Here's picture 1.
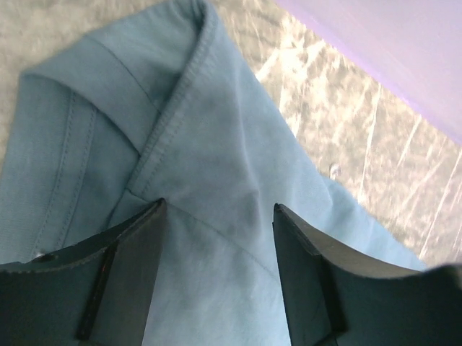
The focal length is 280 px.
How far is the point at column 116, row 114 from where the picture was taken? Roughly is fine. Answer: Maybe 13 centimetres.
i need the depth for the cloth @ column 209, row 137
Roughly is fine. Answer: Depth: 15 centimetres.
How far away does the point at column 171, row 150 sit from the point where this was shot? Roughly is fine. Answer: 14 centimetres or so.
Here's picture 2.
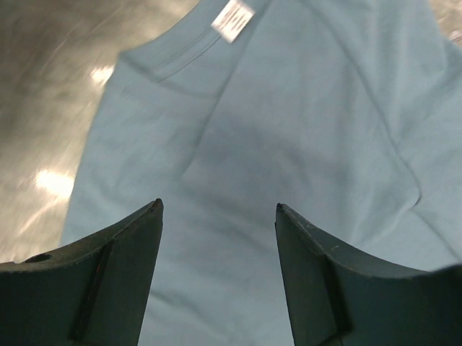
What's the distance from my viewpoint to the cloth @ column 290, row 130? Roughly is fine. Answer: The cloth @ column 290, row 130 sits about 25 centimetres away.
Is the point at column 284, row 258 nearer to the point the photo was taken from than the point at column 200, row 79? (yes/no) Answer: Yes.
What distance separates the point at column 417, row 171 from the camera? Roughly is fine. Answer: I'd estimate 27 centimetres.
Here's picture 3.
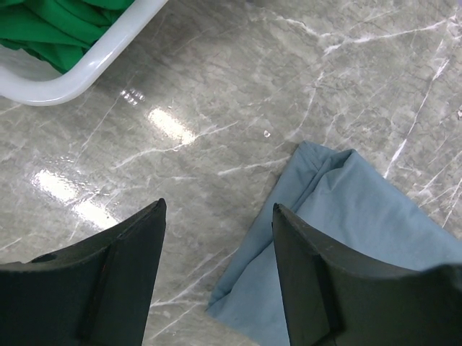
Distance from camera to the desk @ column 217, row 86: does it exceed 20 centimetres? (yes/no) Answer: Yes.
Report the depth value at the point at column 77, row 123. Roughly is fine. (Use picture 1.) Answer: It's roughly 12 centimetres from the lens.
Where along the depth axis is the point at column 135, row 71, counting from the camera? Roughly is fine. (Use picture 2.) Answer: That's 22 centimetres.
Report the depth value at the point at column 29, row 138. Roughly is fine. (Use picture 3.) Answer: I'd estimate 26 centimetres.
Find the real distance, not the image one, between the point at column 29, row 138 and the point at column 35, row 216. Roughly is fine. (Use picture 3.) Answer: Around 7 centimetres, point to point.
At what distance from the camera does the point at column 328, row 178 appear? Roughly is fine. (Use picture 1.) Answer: The camera is 23 centimetres from the point at column 328, row 178.
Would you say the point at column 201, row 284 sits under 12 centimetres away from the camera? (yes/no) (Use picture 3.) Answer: No.
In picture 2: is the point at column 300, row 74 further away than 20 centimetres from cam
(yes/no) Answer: Yes.
